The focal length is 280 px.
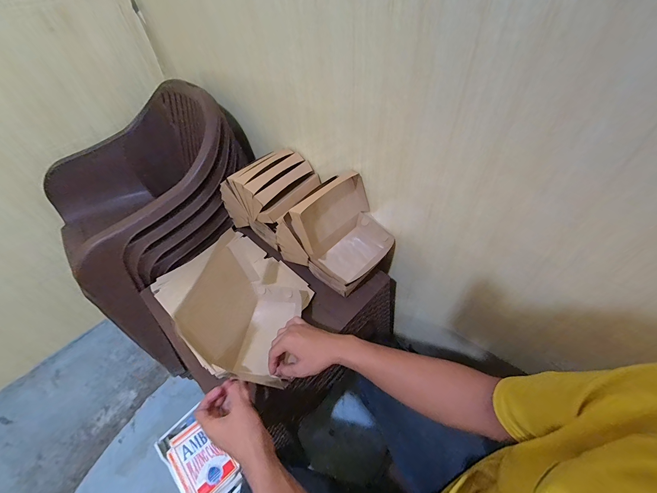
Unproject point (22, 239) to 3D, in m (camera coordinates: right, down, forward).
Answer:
(-1.074, -0.026, 0.976)

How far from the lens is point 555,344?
20.92 inches

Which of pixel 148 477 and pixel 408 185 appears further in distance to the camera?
pixel 148 477

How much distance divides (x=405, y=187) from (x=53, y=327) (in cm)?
159.8

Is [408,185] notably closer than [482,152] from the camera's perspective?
No

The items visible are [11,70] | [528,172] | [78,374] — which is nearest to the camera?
[528,172]

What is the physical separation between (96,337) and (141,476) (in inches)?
27.85

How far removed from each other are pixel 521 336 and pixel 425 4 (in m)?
0.61

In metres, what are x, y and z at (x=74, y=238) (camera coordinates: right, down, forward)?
(-0.858, -0.027, 0.939)

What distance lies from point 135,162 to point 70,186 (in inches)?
8.45

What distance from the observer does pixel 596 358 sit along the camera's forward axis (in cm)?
48.6

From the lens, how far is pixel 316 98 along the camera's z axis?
59.5 centimetres

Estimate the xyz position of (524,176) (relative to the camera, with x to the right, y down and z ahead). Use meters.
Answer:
(0.287, -0.103, 0.407)

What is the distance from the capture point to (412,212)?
588 millimetres

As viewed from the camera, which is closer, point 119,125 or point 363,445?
point 363,445

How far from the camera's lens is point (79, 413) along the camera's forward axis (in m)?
1.09

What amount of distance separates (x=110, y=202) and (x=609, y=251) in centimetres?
135.9

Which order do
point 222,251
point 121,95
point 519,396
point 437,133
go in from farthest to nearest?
point 121,95 → point 222,251 → point 437,133 → point 519,396

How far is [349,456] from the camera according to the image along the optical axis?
0.94 meters

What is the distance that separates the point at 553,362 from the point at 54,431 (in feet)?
5.38

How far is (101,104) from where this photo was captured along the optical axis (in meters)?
1.02

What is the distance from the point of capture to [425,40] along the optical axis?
0.38 meters

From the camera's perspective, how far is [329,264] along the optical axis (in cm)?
65.9
